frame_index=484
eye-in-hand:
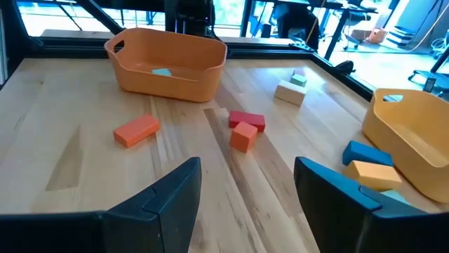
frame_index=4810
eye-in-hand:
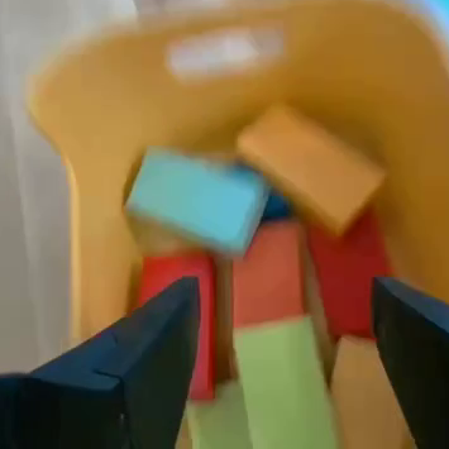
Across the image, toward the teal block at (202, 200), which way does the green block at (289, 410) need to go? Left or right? left
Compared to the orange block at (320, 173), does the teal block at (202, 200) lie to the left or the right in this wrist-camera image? left
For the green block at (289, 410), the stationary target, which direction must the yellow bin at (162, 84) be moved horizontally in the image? right
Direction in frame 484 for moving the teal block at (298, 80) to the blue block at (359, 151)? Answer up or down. down
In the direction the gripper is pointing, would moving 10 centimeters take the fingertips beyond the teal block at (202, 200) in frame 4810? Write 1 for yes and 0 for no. 1
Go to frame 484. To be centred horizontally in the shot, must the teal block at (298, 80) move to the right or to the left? left
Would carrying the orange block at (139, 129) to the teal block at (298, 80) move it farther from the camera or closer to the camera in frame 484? farther
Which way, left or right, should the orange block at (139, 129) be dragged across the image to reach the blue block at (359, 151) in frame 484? right
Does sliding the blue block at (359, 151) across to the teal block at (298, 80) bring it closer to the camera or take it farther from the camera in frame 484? farther
